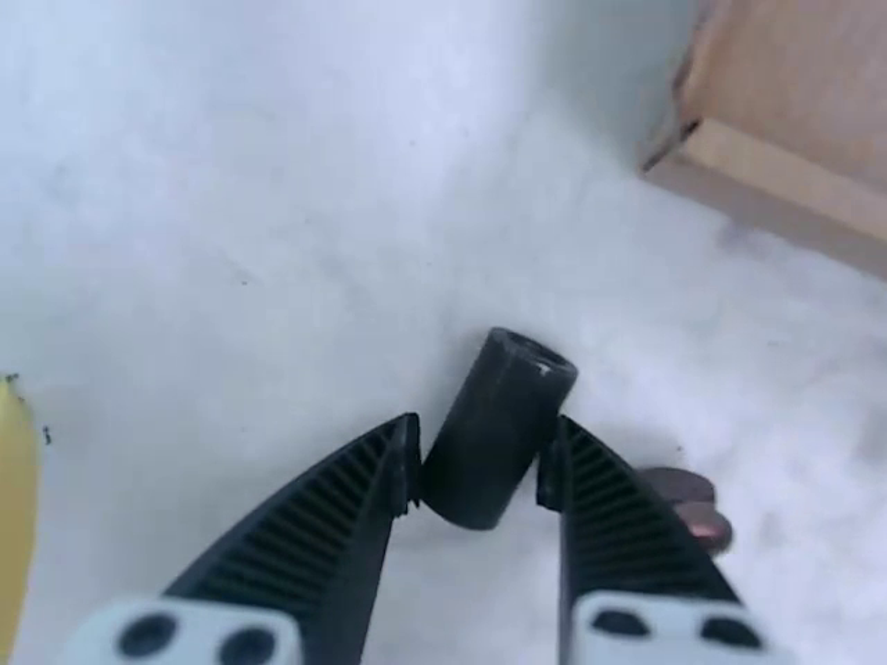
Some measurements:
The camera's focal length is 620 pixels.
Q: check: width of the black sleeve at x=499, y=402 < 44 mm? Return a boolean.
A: True
